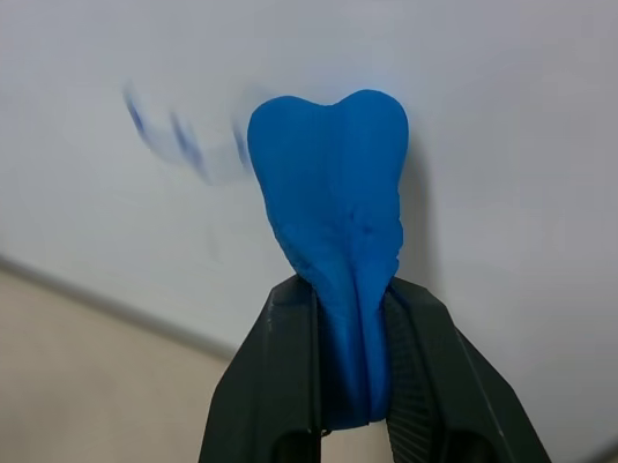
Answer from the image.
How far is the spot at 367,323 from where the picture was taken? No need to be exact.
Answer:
Approximately 8 centimeters.
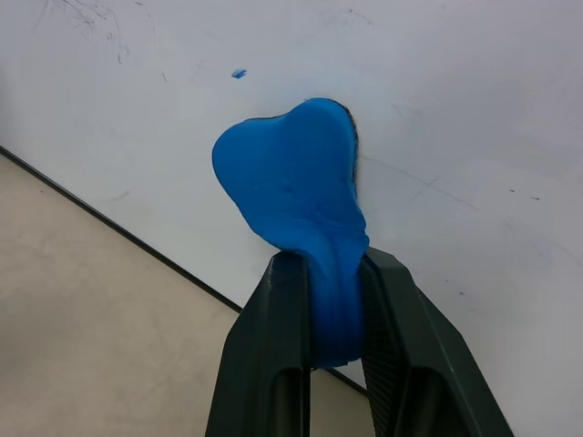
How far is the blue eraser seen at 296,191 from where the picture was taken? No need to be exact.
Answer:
Approximately 9 centimeters.
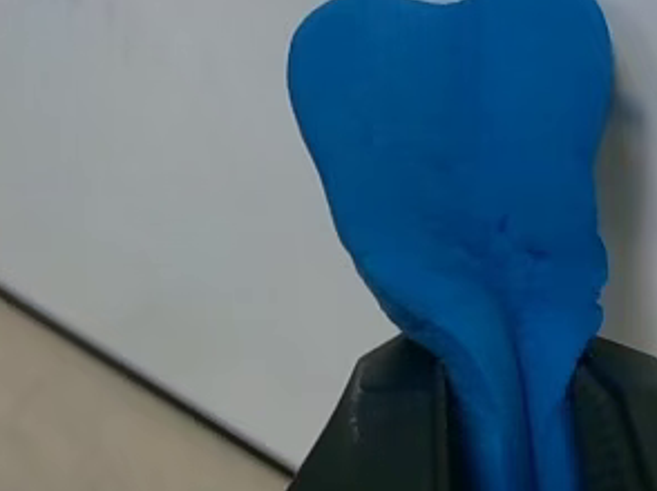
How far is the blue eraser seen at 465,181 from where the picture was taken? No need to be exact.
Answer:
Approximately 9 centimeters.
